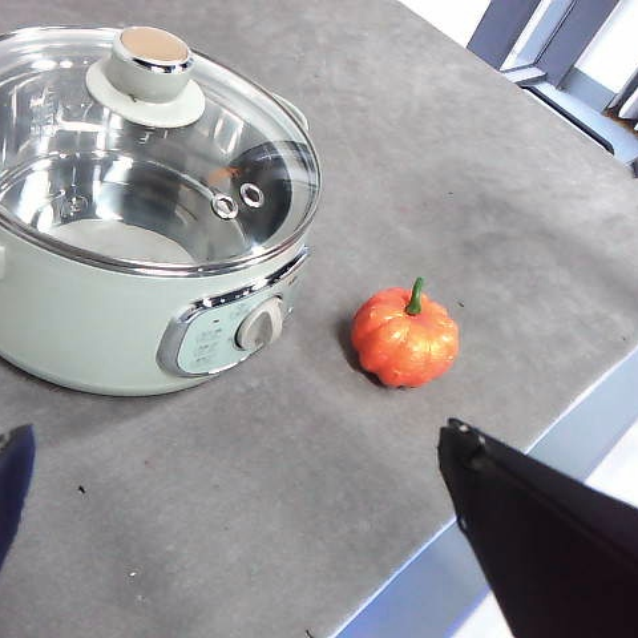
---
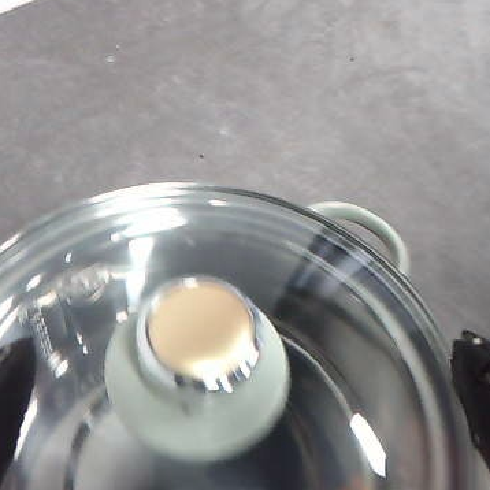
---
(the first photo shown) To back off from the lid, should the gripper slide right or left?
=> right
